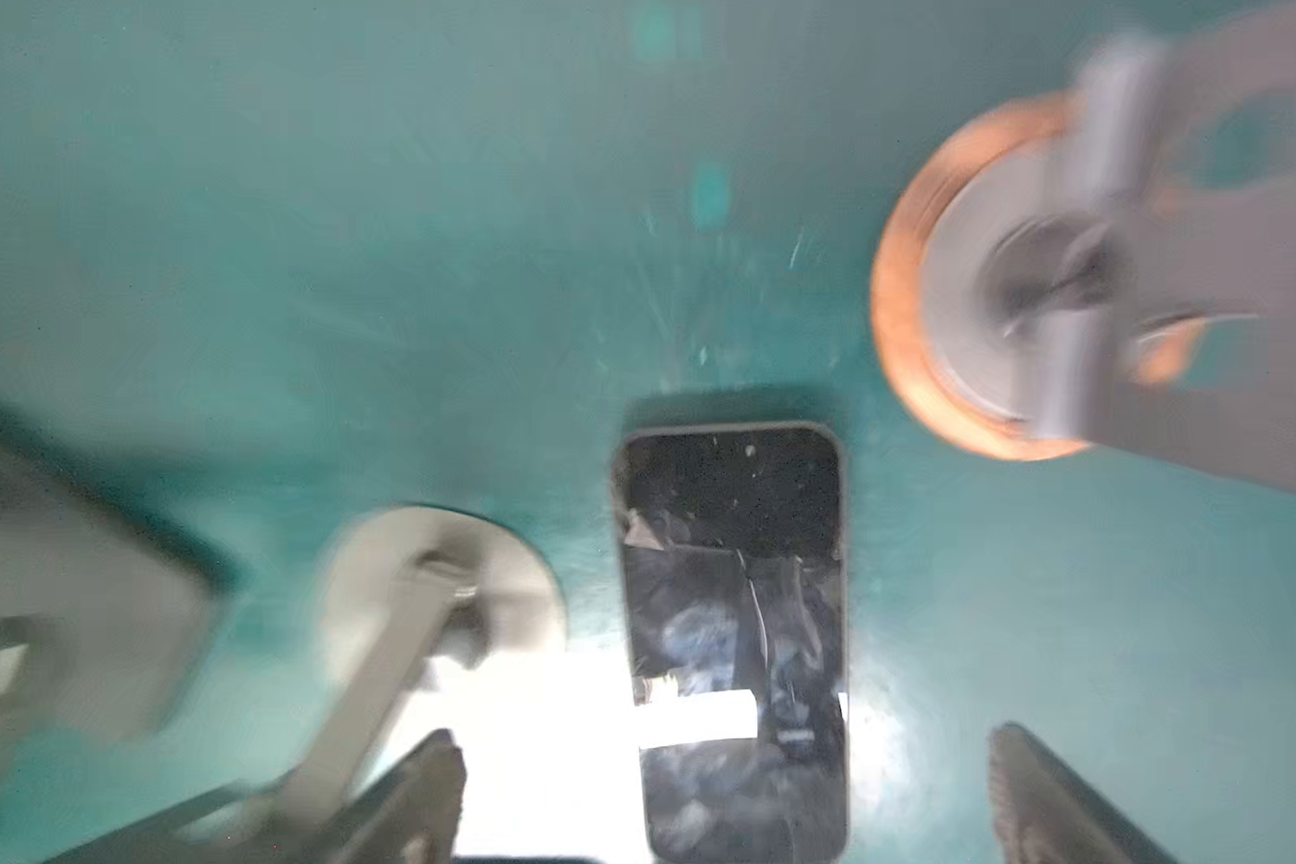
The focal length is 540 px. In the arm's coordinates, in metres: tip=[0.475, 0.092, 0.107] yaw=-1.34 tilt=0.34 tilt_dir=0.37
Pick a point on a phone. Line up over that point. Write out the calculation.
Phone: pixel (729, 497)
Going straight down, the gripper lands at: (728, 574)
Gap right in the image ~ 0.001 m
Gap up in the image ~ 0.025 m
Image right, in the arm's axes = (cos(yaw), sin(yaw)) = (cos(-1.34), sin(-1.34)) = (0.229, -0.973)
Image up, in the arm's axes = (-sin(yaw), cos(yaw)) = (0.973, 0.229)
Move = gap right * image right + gap up * image up = 0.001 * (0.229, -0.973) + 0.025 * (0.973, 0.229) = (0.025, 0.005) m
Goal = tip + move = (0.475, 0.092) + (0.025, 0.005) = (0.500, 0.097) m
Length of the move = sqrt(0.025**2 + 0.005**2) = 0.025 m
Lined up already (within 0.02 m)? 0.025 >= 0.02, so no
